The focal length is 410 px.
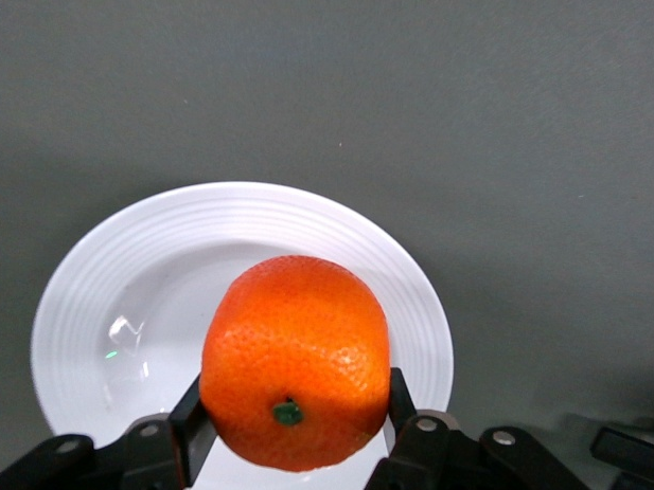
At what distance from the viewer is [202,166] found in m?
0.220

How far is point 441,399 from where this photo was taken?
0.771ft

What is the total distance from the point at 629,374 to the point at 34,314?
1.261 feet

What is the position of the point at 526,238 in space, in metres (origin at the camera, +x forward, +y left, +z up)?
(0.241, -0.117, 0.004)

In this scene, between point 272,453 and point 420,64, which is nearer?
point 272,453

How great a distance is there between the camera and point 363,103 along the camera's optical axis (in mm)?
214

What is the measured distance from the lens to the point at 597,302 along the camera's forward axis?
25.6 centimetres

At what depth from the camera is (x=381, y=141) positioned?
22.0 cm

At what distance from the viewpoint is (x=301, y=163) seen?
222 millimetres

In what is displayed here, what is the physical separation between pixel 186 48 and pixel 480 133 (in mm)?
158

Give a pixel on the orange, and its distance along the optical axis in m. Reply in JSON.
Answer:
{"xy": [294, 375], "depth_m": 0.118}

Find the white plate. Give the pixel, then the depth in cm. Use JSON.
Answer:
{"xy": [103, 297], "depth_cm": 21.1}

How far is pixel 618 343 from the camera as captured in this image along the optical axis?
0.266 metres

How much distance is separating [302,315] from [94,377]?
0.563 feet

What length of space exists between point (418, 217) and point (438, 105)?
6.1 cm

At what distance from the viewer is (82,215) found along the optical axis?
0.742ft

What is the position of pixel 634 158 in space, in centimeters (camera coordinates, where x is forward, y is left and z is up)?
(22.9, -17.3, 4.9)

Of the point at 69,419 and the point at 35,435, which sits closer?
the point at 69,419

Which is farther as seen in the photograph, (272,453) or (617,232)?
(617,232)
